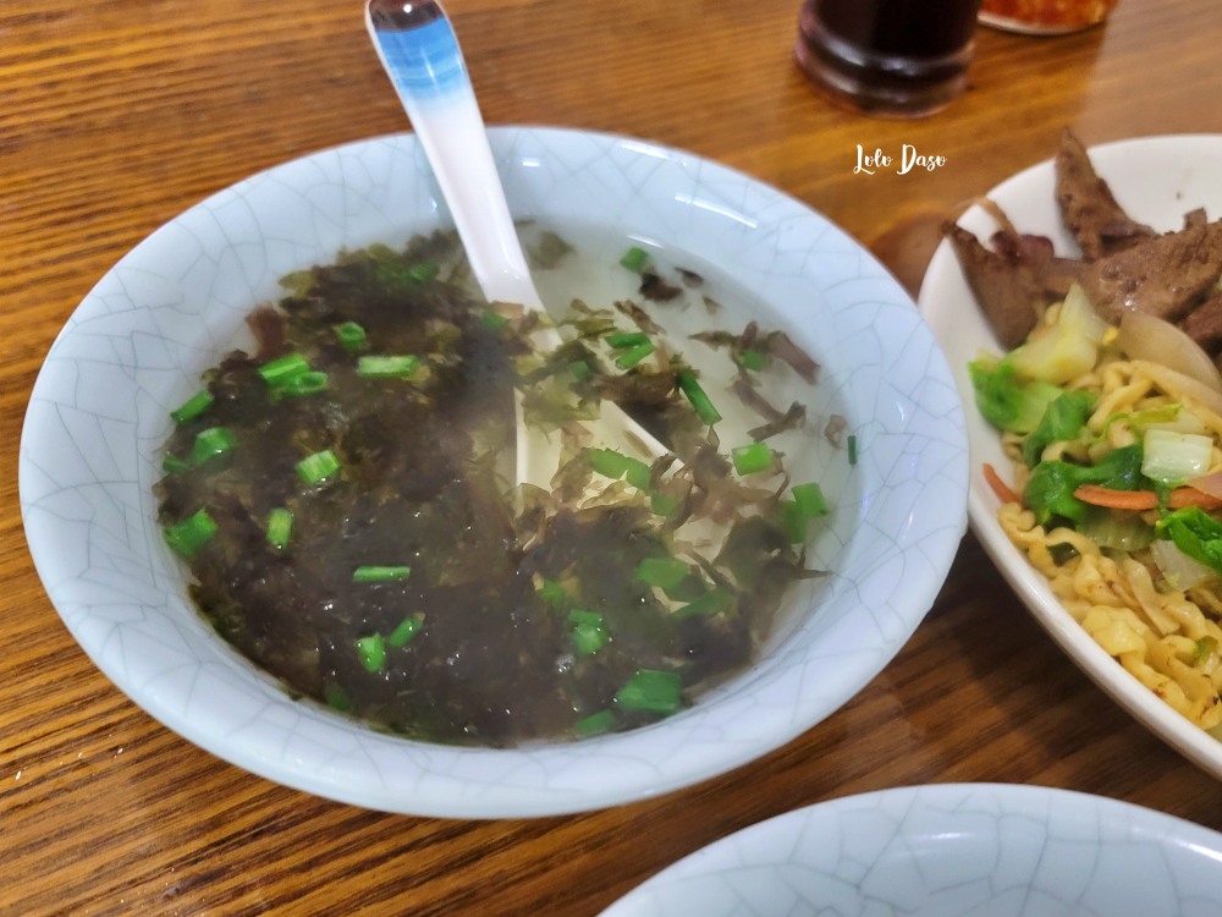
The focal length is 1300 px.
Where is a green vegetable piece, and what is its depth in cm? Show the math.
Location: (1072, 477)
Edge pixels: (1025, 503), (1140, 462)
Apparent span = √((1140 − 1025)² + (503 − 462)²) = 122 px
True span ≈ 2.5 cm
Depth = focal length × true span ÷ apparent span = 1300 × 2.5 ÷ 122 = 26.6 cm
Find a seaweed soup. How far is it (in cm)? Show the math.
Location: (439, 517)
Edge pixels: (160, 508), (845, 473)
Apparent span = √((845 − 160)² + (508 − 473)²) = 686 px
True span ≈ 12.8 cm
Depth = focal length × true span ÷ apparent span = 1300 × 12.8 ÷ 686 = 24.3 cm
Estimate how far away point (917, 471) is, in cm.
21.9
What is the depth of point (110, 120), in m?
0.33
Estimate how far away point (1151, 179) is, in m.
0.34
